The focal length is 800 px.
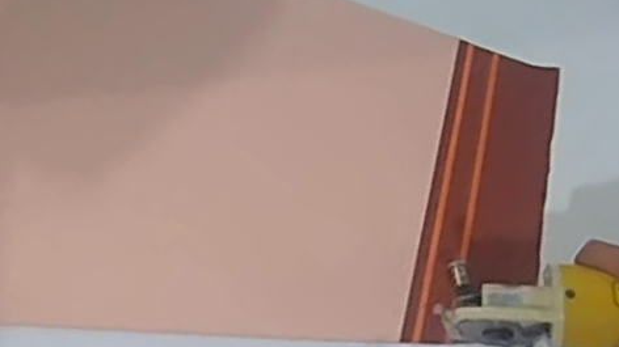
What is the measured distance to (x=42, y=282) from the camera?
0.677 metres

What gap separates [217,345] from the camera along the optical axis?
0.644 meters

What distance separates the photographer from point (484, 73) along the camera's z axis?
75.8 centimetres

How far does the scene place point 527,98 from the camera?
2.456 feet

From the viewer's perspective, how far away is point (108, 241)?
68.9cm

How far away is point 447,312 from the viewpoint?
1.946 feet

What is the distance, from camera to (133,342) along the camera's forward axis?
647 millimetres

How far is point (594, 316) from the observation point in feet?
1.848
